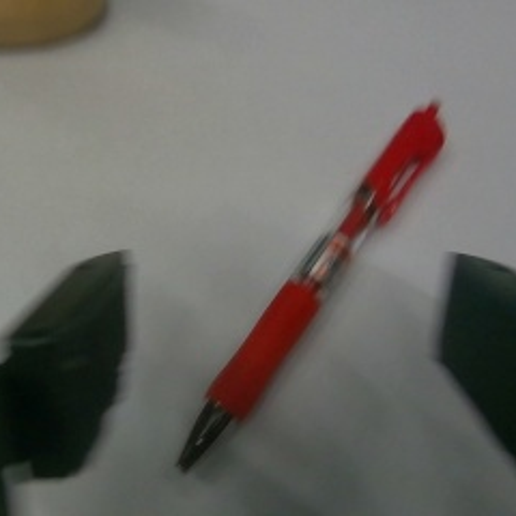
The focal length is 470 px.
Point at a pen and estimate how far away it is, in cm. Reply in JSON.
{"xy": [237, 390], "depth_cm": 11.2}
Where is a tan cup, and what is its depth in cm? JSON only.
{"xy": [9, 22], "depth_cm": 20.1}
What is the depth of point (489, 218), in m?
0.150
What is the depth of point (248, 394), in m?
0.113
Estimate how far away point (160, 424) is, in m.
0.117
